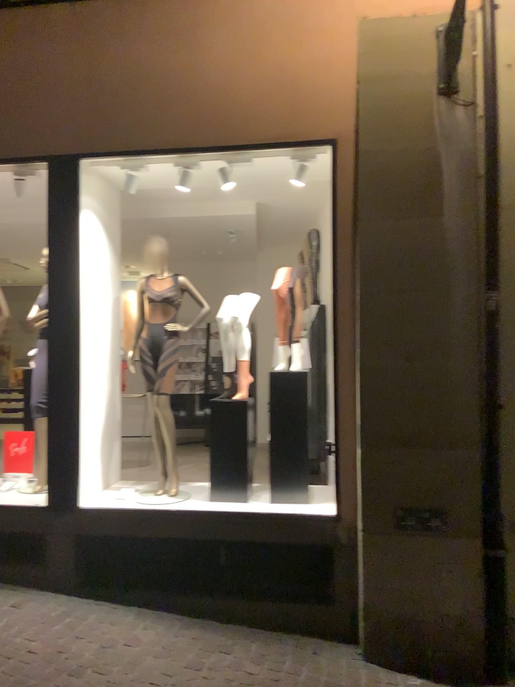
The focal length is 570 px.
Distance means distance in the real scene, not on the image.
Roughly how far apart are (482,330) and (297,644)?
7.13ft

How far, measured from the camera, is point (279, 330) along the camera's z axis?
4.11 m

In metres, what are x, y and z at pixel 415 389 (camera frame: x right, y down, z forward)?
(0.96, 0.32, 3.42)

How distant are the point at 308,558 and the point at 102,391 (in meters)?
1.90

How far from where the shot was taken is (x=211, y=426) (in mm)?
3955

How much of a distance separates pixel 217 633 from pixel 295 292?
226 centimetres

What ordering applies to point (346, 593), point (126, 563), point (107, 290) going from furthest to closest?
point (107, 290) → point (126, 563) → point (346, 593)

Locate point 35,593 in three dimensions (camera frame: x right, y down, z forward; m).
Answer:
(-1.44, 1.67, 3.71)

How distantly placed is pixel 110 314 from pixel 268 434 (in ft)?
5.31

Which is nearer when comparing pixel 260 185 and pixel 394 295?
pixel 394 295

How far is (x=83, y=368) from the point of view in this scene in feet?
13.2

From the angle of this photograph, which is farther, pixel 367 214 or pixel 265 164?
pixel 265 164

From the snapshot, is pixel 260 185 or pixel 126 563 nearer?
pixel 126 563

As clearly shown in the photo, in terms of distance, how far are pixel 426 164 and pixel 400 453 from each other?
70.1 inches

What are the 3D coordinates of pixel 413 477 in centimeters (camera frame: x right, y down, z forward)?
(93, 84, 338)

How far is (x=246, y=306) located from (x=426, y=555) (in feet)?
6.59

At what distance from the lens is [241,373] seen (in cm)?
405

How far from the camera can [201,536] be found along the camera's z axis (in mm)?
3746

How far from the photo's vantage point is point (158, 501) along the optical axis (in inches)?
151

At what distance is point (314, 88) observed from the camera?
12.0ft

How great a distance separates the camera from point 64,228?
12.8 ft

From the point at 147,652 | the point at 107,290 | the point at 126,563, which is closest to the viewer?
the point at 147,652

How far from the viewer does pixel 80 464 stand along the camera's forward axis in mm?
3930
